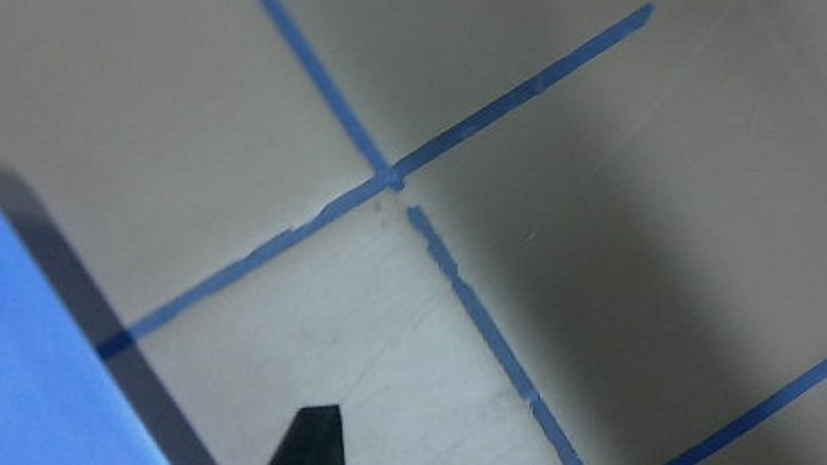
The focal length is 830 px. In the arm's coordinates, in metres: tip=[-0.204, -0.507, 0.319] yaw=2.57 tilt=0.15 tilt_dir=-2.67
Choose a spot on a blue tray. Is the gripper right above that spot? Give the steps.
Blue tray: pixel (54, 462)
Going straight down, the gripper lands at: (510, 231)
Offset right in the picture ≈ -0.261 m
Offset up in the picture ≈ -0.124 m
Picture right, in the arm's axes = (cos(yaw), sin(yaw)) = (cos(2.57), sin(2.57)) = (-0.841, 0.541)
Picture up, in the arm's axes = (-sin(yaw), cos(yaw)) = (-0.541, -0.841)
Move = offset right * picture right + offset up * picture up = -0.261 * (-0.841, 0.541) + (-0.124) * (-0.541, -0.841) = (0.287, -0.037) m
New position = tip + move = (-0.204, -0.507) + (0.287, -0.037) = (0.083, -0.544) m
Distance to move = sqrt(0.287^2 + (-0.037)^2) = 0.289 m
Lined up (within 0.02 m)? 0.289 >= 0.02, so no
